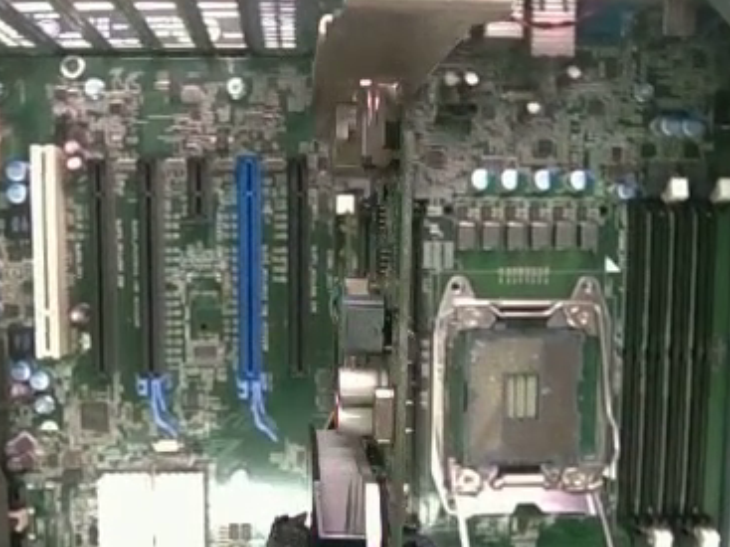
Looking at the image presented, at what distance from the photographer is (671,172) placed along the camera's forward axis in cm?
34.0

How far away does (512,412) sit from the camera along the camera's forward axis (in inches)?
13.32

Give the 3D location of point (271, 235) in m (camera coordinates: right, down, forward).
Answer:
(-0.039, -0.016, 0.327)

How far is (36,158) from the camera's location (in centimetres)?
30.5

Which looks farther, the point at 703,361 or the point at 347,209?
the point at 703,361

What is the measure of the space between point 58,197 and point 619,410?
9.95 inches

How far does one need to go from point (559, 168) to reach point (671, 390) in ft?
0.35

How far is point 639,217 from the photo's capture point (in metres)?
0.34

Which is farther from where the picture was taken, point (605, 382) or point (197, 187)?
point (605, 382)

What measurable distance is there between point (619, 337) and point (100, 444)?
227 millimetres

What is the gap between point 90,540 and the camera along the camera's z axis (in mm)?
325

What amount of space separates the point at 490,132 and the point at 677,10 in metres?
0.08

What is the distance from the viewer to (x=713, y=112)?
0.34 metres

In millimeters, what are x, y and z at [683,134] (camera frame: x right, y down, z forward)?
(133, -58, 340)

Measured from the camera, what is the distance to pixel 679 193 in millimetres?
323

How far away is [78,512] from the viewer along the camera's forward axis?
324mm

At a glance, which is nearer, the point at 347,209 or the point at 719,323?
the point at 347,209

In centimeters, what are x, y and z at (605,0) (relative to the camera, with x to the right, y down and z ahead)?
(9.5, -10.8, 32.3)

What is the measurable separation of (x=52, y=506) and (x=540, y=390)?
21.5 cm

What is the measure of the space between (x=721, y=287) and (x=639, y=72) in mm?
98

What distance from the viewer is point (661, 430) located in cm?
34.5
